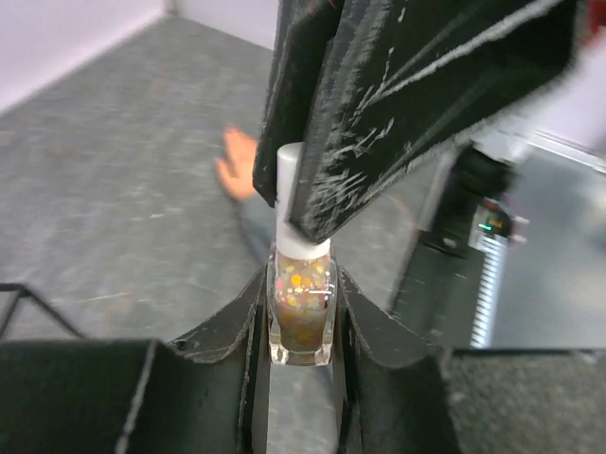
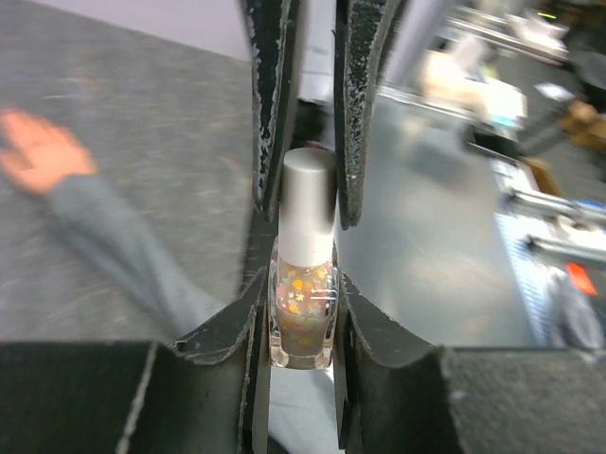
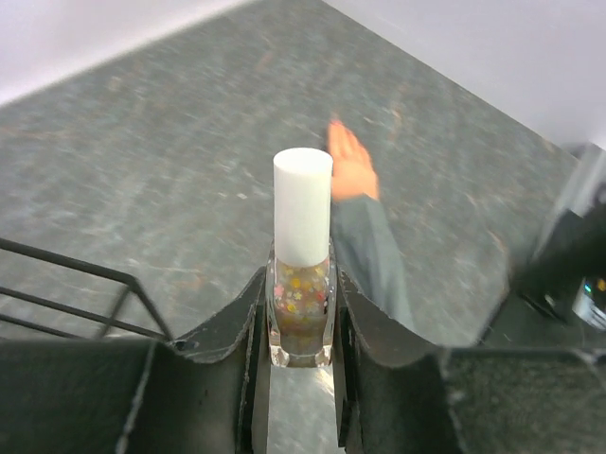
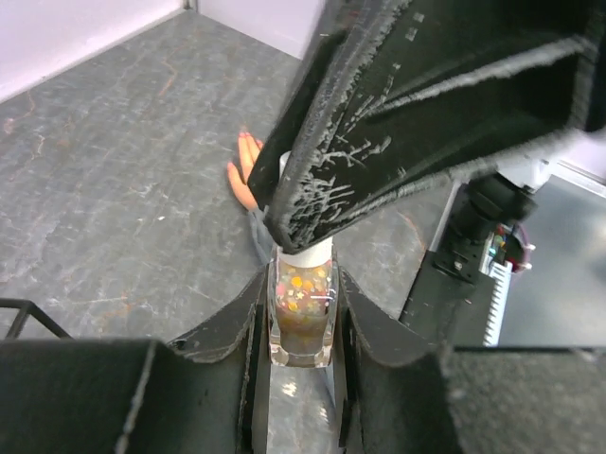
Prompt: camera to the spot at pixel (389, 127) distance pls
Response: 0.090 m

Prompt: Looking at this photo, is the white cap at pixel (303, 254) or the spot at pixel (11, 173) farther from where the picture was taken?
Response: the spot at pixel (11, 173)

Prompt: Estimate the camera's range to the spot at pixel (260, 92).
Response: 0.720 m

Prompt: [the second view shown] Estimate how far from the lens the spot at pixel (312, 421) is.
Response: 0.371 m

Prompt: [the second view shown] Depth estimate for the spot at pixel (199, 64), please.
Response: 0.704 m

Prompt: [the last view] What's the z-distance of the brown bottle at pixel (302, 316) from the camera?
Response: 0.106 m

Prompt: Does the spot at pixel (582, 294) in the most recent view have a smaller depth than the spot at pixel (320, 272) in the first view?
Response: no

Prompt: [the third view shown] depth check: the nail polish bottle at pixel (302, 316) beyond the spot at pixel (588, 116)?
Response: no

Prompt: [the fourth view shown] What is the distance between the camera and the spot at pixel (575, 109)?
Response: 0.086 m

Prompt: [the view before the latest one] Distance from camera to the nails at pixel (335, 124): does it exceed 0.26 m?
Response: yes

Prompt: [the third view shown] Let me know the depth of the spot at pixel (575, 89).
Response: 0.652 m

